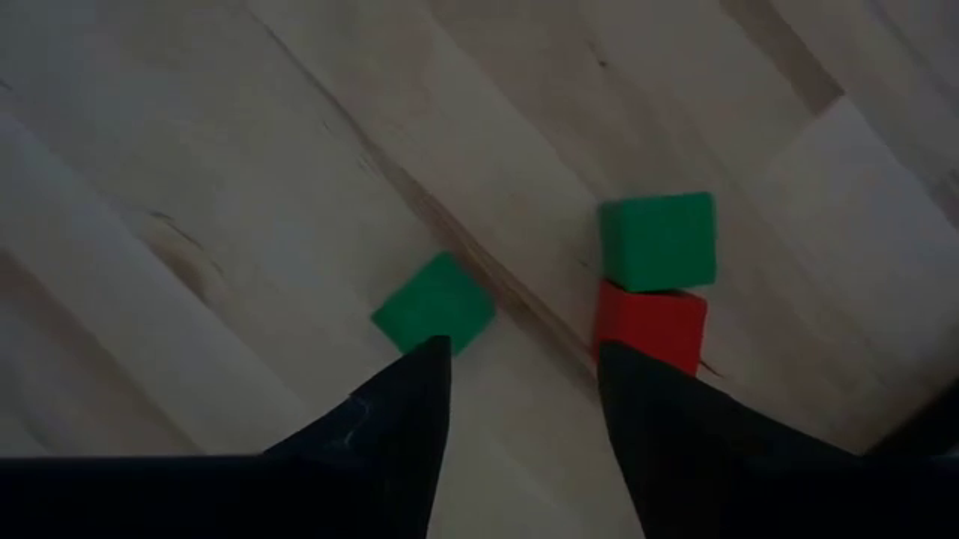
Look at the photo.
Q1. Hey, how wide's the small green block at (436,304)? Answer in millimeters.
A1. roughly 37 mm

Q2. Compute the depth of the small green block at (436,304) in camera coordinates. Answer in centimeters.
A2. roughly 17.3 cm

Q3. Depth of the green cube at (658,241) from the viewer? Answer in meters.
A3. roughly 0.156 m

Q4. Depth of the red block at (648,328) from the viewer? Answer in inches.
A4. roughly 6.2 in

